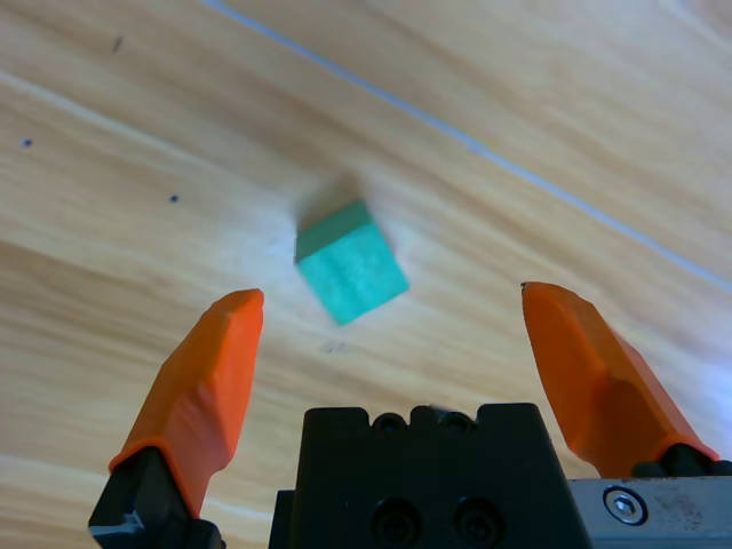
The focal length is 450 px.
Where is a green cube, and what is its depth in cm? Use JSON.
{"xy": [344, 257], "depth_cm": 20.5}
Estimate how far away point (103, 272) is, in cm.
23.4
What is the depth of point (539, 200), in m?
0.25
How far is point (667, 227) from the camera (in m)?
0.27
